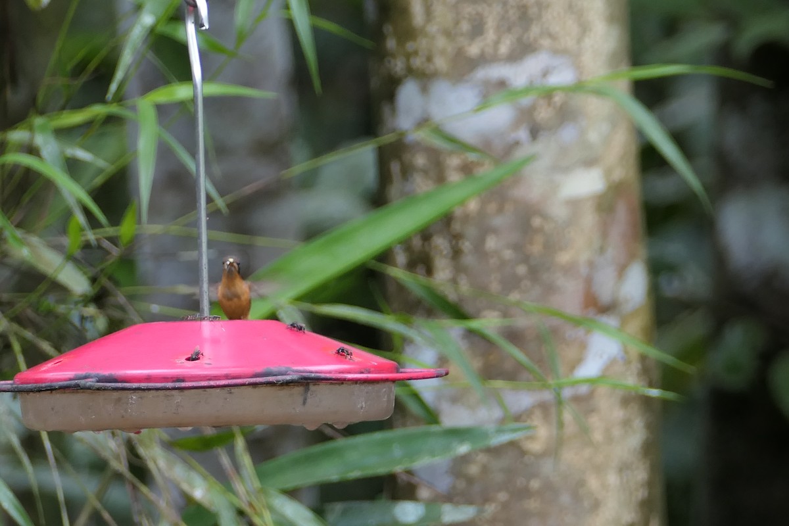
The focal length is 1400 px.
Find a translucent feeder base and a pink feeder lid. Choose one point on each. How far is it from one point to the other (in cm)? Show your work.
Translucent feeder base: at (208, 407), depth: about 60.1 cm
Pink feeder lid: at (213, 358), depth: about 59.6 cm
Gap in the image plane: about 2.1 cm
Depth gap = 60.1 - 59.6 = 0.5 cm
Distance = sqrt(gap in the image plane^2 + depth gap^2) = sqrt(2.1^2 + 0.5^2) = 2.2 cm
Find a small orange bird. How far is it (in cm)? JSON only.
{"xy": [233, 291], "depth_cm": 73.5}
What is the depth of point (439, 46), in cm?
105.8
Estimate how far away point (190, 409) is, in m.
0.600
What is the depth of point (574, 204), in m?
1.047
